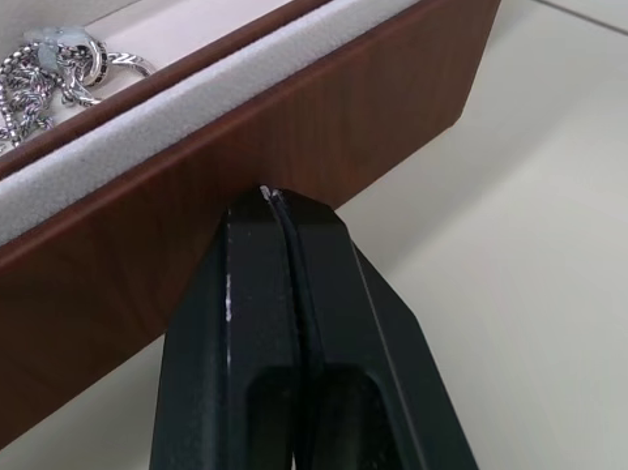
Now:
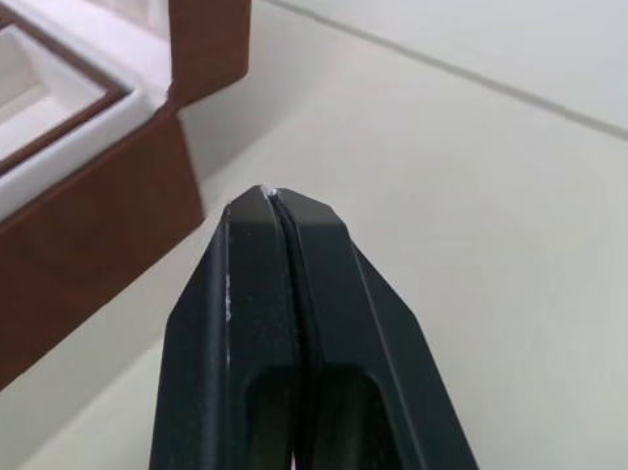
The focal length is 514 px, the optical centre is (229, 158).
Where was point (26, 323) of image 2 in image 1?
hidden
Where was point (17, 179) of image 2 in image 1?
out of view
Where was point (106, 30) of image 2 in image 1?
out of view
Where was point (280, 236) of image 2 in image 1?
on the gripper
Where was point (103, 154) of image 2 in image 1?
out of view
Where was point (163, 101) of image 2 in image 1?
out of view
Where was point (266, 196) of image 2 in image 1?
on the gripper
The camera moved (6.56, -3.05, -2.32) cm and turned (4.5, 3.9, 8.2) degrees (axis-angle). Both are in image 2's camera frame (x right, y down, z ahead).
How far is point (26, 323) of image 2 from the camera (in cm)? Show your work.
In image 1: hidden, so can't triangulate
Estimated depth ≈ 14.4 cm
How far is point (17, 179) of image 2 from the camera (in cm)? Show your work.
In image 1: out of view, so can't triangulate
Estimated depth ≈ 12.4 cm
